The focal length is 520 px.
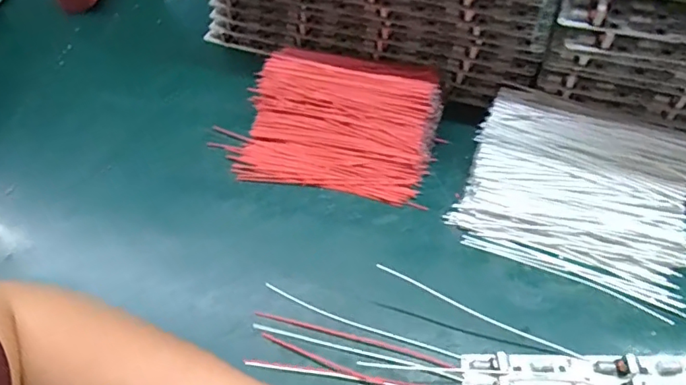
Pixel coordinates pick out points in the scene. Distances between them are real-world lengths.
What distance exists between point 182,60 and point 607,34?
0.378m

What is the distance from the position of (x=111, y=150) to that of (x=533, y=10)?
1.243 ft

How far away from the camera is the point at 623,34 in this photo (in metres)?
0.339

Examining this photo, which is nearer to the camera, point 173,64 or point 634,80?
point 634,80

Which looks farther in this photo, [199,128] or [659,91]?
[199,128]

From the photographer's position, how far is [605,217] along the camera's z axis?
0.370 m

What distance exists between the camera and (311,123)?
43.7 cm

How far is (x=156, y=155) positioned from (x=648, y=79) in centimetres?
40.1

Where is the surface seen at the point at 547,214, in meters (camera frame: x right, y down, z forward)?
(0.147, 0.016, 0.378)

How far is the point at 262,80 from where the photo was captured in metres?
0.452

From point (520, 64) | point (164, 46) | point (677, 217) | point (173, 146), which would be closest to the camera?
point (677, 217)

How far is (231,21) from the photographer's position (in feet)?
1.668

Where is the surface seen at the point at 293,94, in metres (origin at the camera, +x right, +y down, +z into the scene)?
(-0.042, -0.083, 0.444)

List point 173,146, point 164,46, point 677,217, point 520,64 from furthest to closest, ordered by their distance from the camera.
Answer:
point 164,46, point 173,146, point 520,64, point 677,217

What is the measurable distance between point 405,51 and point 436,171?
4.53 inches

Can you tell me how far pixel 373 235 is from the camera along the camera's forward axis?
397 millimetres

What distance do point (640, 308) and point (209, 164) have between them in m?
0.340

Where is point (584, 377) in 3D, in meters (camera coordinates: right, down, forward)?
(0.150, 0.115, 0.325)

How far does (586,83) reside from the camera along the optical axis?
1.310 ft

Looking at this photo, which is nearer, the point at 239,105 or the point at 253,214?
the point at 253,214

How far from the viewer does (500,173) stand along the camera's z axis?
393 millimetres

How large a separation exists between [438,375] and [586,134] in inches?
8.12

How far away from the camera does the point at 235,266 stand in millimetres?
387
